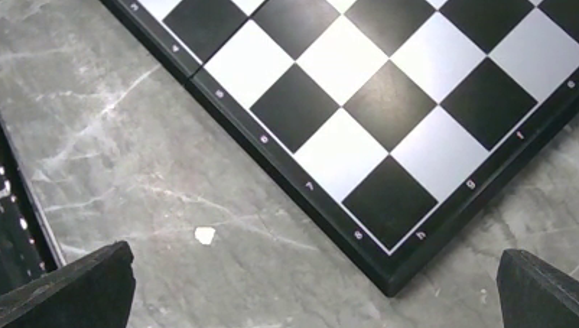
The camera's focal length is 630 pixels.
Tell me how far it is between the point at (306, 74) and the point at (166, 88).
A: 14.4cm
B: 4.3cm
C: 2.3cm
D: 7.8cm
D
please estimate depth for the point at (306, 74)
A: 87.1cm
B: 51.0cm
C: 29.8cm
C
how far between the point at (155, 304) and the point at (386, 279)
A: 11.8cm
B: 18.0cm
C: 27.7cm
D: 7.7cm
A
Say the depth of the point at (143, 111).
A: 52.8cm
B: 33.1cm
B
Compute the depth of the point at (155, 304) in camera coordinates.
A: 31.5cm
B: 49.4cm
A
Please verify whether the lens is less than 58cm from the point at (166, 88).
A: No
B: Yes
B
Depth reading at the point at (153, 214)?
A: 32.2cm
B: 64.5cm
A
